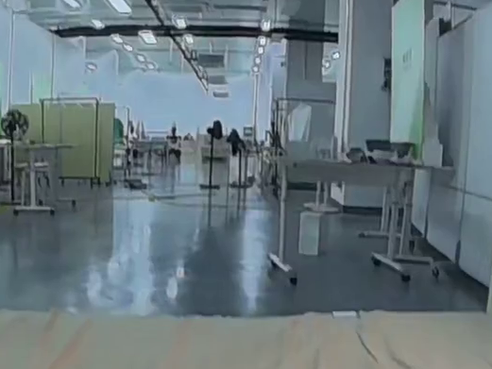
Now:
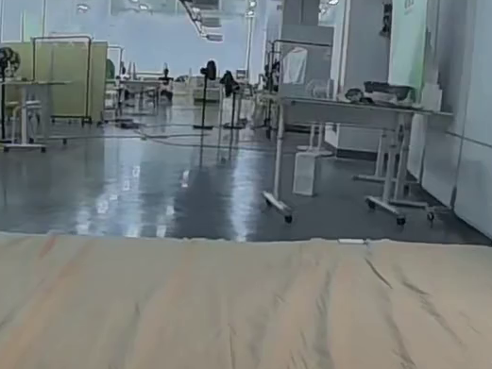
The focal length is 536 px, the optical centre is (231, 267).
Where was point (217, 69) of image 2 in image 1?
[223, 127]
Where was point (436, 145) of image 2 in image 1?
[439, 200]
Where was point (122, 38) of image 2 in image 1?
[129, 97]
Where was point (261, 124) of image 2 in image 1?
[267, 182]
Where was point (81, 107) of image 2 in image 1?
[90, 168]
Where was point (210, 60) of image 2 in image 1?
[216, 119]
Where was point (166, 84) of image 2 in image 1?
[174, 142]
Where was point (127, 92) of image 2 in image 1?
[136, 152]
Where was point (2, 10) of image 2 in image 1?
[11, 71]
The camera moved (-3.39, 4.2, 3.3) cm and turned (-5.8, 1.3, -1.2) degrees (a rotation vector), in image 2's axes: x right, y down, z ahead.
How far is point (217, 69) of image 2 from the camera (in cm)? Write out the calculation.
Match in image 1: (223, 127)
Lens distortion: too large to triangulate
Estimated depth ≈ 654.4 cm
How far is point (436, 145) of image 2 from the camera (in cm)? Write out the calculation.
Match in image 1: (439, 200)
Lens distortion: too large to triangulate
Estimated depth ≈ 382.0 cm
